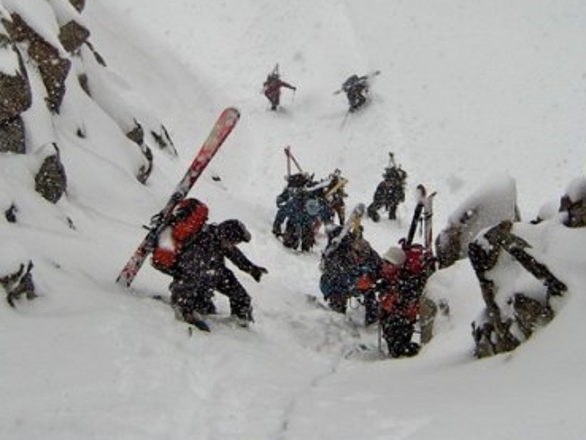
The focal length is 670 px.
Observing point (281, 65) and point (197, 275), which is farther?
point (281, 65)

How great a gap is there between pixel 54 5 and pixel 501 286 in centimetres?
1055

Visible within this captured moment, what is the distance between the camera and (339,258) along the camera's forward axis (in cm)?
994

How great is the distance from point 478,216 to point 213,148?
5.80 m

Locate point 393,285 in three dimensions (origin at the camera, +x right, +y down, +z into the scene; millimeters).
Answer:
(1280, 831, 8464)

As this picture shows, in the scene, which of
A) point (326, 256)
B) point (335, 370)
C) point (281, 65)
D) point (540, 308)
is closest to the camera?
point (540, 308)

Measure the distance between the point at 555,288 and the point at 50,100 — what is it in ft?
28.5

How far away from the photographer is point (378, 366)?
737 cm

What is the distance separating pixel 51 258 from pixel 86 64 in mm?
7717

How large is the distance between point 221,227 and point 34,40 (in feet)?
19.0

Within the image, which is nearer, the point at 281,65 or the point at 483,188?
the point at 483,188

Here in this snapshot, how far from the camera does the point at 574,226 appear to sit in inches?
274

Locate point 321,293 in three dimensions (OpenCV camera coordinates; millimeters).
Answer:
(482, 1209, 11030)

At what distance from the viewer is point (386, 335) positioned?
27.6ft

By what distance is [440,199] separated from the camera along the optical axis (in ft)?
67.0

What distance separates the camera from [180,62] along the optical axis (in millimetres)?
22616

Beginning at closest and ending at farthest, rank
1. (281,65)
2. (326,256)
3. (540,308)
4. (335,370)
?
(540,308)
(335,370)
(326,256)
(281,65)

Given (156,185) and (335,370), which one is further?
(156,185)

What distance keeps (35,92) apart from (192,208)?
14.4ft

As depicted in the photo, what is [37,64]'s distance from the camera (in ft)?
36.8

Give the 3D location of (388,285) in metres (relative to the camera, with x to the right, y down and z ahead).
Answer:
(1.22, 0.83, 8.49)

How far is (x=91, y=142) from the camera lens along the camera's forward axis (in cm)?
1197

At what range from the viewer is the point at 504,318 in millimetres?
6262
